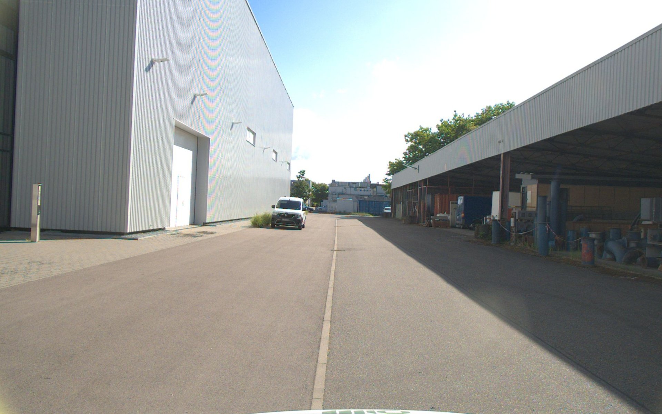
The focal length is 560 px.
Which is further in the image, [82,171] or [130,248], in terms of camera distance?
[82,171]

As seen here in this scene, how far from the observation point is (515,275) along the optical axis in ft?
41.9

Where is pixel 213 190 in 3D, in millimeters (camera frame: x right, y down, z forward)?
(-6724, -696, 30464)

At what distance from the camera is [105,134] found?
18.3m

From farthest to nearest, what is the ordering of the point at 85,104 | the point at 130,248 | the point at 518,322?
the point at 85,104 → the point at 130,248 → the point at 518,322

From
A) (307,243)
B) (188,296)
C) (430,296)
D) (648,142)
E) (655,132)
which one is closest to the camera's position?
(188,296)

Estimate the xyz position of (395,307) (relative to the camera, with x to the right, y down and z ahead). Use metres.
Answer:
(0.90, 1.52, 8.54)

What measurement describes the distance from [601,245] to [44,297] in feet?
51.1

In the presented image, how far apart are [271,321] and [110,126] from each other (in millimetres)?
13435

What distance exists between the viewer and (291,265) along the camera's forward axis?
13.9 meters

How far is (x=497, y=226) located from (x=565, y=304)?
1519cm

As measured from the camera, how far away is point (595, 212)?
24169mm

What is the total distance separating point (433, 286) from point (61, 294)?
6.47 metres

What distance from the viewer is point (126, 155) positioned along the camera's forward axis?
18.2m

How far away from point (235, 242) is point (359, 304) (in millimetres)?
11996

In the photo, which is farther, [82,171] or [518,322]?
[82,171]

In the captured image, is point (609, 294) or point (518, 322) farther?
point (609, 294)

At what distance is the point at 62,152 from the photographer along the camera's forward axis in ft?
59.6

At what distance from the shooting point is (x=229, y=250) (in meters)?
16.5

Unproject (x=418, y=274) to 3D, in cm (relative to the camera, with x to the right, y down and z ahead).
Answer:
(184, 152, 1249)

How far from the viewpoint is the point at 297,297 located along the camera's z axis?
9.07 m

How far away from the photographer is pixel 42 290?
8.18m

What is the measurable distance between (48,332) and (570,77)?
17.2m
